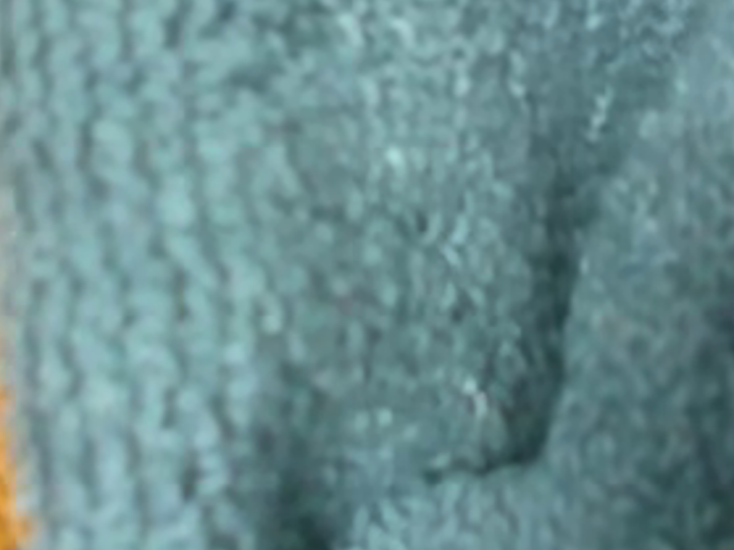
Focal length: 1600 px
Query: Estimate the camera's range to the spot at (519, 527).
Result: 8.0cm
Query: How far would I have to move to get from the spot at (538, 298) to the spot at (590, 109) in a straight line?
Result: 1.1cm
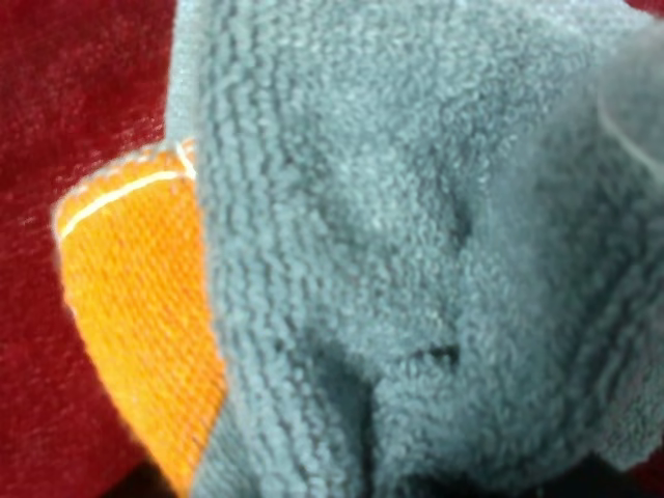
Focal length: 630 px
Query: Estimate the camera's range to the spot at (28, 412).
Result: 14.3cm
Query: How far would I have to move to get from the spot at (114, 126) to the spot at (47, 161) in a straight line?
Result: 1.6cm
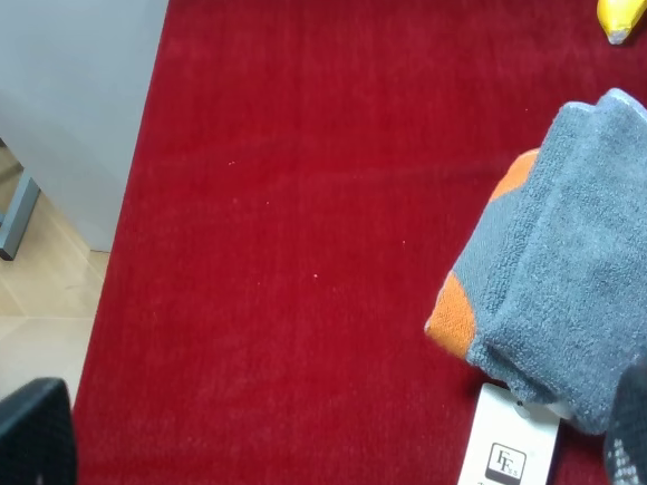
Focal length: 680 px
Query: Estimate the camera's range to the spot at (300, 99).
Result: 48.3cm
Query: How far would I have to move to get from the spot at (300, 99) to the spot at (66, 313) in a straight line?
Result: 87.4cm
